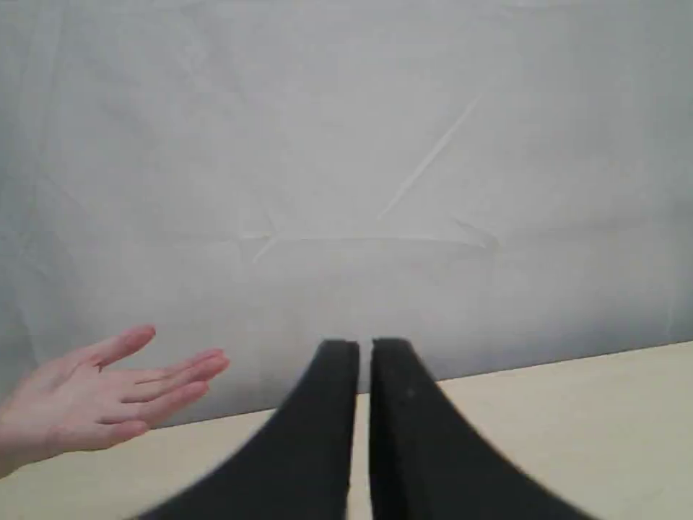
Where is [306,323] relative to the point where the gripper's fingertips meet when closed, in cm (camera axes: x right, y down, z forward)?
(-4.7, 4.6, 58.1)

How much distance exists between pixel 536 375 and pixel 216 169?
38.9 cm

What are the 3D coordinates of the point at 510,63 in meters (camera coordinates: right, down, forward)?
(0.160, -0.192, 0.627)

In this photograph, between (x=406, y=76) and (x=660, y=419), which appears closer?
(x=660, y=419)

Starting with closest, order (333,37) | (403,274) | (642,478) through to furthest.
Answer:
(642,478), (333,37), (403,274)

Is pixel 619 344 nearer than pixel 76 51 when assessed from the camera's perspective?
No

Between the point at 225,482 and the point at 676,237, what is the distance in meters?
0.700

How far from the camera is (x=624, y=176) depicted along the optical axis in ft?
2.148

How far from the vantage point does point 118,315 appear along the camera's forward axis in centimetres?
70.1

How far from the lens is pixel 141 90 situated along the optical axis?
63.6 cm

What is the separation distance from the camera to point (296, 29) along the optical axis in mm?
620

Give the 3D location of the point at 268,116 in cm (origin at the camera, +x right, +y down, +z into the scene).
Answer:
(-7.8, -14.3, 64.2)

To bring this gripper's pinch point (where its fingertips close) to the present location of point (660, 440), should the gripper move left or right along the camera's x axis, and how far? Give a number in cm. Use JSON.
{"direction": "right", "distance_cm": 24.5}

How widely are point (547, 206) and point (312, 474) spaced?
63.4 centimetres

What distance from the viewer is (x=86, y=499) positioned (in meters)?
0.611

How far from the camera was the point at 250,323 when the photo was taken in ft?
2.302

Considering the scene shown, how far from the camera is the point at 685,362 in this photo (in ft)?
2.064

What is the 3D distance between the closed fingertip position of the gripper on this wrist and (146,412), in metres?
0.375

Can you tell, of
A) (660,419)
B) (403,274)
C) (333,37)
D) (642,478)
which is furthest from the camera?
(403,274)

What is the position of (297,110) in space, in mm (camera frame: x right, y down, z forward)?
(-49, -148, 640)

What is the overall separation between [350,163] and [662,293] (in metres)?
0.359

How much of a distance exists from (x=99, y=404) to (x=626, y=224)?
526 millimetres

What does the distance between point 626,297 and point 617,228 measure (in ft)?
0.257

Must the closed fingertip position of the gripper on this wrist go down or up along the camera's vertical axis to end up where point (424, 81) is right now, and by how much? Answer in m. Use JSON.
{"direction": "up", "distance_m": 0.199}

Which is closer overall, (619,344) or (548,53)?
(548,53)

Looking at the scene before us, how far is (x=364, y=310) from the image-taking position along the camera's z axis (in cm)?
69.8

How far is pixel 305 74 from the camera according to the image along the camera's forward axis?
2.069ft
